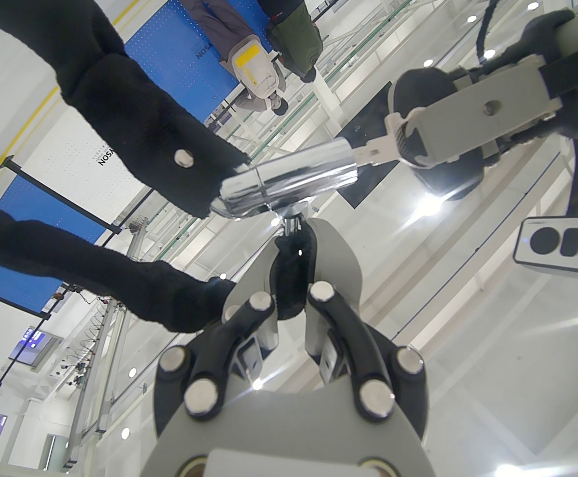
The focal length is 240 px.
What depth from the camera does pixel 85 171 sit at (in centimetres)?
242.6

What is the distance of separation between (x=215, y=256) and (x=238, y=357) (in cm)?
596.6

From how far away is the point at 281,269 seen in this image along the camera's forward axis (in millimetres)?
116

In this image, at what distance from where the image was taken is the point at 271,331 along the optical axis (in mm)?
85

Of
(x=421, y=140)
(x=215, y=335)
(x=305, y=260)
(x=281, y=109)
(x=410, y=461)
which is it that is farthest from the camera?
(x=281, y=109)

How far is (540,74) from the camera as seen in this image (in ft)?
0.260

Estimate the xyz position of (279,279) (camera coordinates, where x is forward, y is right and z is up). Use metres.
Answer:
(0.115, -0.002, -0.019)

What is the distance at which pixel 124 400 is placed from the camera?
15.994ft

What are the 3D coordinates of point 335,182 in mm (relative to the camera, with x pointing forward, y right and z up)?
(104, 22, 25)

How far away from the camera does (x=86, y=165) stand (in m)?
2.407

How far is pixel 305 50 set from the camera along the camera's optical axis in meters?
2.039

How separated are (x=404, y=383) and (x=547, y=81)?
0.119 metres

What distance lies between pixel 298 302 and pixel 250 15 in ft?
9.718

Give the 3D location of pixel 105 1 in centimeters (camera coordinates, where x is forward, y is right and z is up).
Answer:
(156.8, -137.4, 176.5)

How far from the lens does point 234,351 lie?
0.234 ft

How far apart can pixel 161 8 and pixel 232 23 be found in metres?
0.783

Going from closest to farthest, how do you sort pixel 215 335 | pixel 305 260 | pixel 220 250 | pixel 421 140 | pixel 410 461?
pixel 410 461, pixel 215 335, pixel 421 140, pixel 305 260, pixel 220 250

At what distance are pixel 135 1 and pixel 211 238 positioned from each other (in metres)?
4.360

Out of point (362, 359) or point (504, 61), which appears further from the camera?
point (504, 61)

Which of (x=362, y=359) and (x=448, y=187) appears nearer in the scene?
(x=362, y=359)

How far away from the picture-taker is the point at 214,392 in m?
0.059

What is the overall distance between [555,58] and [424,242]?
4.024 meters

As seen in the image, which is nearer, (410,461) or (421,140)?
(410,461)
